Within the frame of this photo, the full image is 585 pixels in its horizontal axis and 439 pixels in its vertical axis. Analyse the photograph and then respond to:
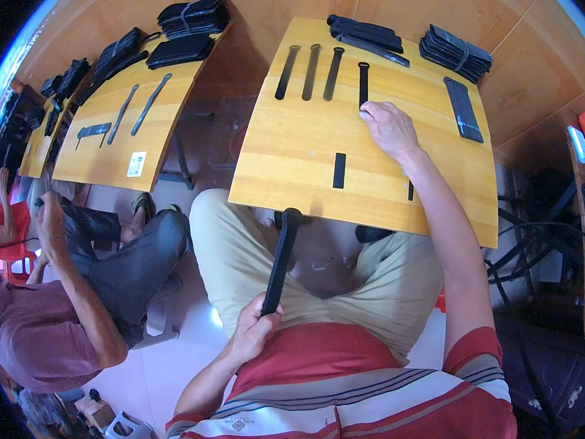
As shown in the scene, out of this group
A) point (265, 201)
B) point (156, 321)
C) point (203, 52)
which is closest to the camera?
point (265, 201)

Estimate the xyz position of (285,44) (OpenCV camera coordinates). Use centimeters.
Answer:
(-2.7, -45.5, 45.7)

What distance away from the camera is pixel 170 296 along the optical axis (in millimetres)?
757

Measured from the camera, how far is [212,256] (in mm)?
415

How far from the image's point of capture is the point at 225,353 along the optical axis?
12.04 inches

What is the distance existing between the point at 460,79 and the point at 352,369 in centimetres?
77.1

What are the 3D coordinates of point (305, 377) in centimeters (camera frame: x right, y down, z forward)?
(1.5, 22.1, 25.8)

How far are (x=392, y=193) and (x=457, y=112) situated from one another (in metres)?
0.332

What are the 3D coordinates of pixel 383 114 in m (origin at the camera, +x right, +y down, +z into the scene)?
(0.155, -0.184, 0.338)

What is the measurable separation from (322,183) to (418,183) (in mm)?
172

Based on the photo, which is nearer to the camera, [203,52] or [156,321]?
[203,52]

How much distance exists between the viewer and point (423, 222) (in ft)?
1.238

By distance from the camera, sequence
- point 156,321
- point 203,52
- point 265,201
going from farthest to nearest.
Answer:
point 156,321 → point 203,52 → point 265,201

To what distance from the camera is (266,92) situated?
0.427 metres

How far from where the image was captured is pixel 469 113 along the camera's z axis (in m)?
0.410

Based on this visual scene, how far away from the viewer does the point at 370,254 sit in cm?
67.8

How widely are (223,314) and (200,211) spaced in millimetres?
212

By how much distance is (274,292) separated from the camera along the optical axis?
1.038ft

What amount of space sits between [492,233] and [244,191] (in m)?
0.556

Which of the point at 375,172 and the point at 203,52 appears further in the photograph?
the point at 203,52

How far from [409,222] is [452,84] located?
1.499ft

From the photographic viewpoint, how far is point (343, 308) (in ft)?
1.443
